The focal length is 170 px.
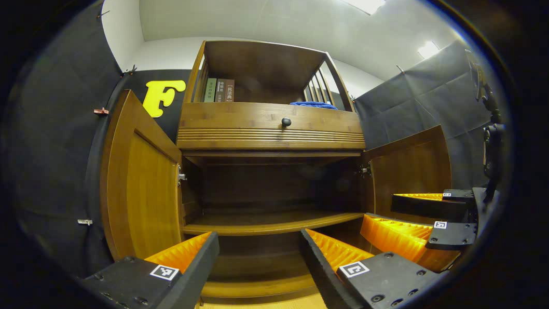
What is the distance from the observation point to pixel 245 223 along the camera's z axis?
469 mm

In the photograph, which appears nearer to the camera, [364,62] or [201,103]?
[201,103]

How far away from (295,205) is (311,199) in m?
0.09

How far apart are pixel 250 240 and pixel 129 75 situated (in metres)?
1.43

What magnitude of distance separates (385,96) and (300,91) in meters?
0.80

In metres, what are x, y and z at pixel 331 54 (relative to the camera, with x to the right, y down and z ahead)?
(0.880, -1.610, 1.895)

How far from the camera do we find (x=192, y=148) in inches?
14.64

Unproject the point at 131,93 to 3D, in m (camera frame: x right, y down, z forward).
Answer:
(-0.129, -0.065, 0.099)

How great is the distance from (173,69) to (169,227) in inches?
45.35

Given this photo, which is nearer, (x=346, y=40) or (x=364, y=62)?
(x=346, y=40)

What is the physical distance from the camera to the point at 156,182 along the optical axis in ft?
0.65

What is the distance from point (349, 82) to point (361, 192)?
194.5cm

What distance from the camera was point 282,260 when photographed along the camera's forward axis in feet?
2.09

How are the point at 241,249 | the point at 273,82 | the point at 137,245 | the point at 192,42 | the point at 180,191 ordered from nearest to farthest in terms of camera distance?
the point at 137,245, the point at 180,191, the point at 241,249, the point at 273,82, the point at 192,42

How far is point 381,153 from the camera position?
0.43 meters

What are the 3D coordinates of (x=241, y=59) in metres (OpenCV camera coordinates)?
(-0.150, -0.531, 0.681)

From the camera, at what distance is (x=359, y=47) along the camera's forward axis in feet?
5.40

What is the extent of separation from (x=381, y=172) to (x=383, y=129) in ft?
3.16

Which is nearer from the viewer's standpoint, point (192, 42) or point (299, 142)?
point (299, 142)

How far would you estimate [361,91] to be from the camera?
188.7 centimetres

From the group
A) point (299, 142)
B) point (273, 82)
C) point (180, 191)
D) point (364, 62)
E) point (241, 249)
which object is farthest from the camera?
point (364, 62)

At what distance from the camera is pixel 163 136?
0.22 m

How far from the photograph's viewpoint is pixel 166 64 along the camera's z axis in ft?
3.91
